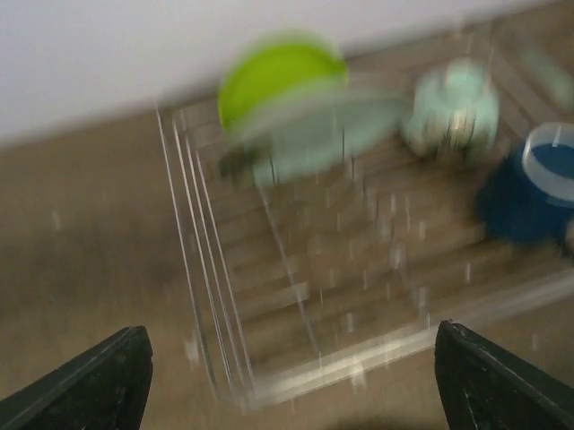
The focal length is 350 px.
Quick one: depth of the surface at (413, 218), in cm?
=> approximately 41.0 cm
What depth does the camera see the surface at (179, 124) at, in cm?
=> approximately 49.9 cm
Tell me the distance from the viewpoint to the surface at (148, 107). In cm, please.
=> approximately 52.0 cm
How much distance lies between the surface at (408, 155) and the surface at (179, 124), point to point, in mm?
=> approximately 318 mm
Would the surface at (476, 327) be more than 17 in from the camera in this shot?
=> no
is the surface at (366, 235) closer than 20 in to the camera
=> yes
